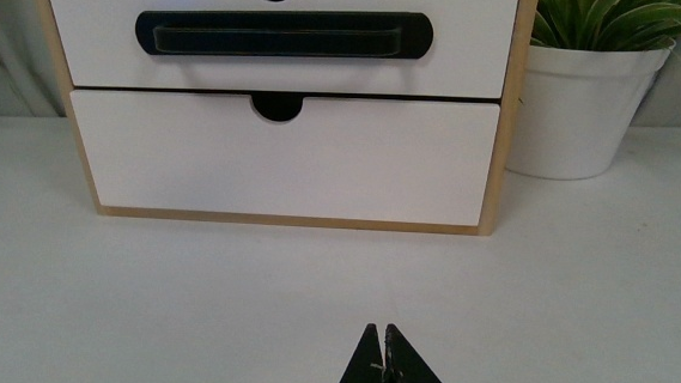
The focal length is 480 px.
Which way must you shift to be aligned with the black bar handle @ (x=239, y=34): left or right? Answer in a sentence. The side of the gripper that the black bar handle @ (x=239, y=34) is on is the left.
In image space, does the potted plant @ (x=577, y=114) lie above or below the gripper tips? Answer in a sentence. In the camera image, the potted plant @ (x=577, y=114) is above the gripper tips.
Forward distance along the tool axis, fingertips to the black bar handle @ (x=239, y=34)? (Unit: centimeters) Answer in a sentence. The remaining forward travel before the fingers are even with the black bar handle @ (x=239, y=34) is 25 cm.
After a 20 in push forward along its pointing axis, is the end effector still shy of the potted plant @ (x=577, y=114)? no
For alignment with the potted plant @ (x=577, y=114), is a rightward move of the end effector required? yes
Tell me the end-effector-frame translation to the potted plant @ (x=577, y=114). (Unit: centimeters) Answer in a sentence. In the end effector's own frame, reaching the potted plant @ (x=577, y=114) takes a move of 22 cm to the right, 6 cm down and 37 cm forward.
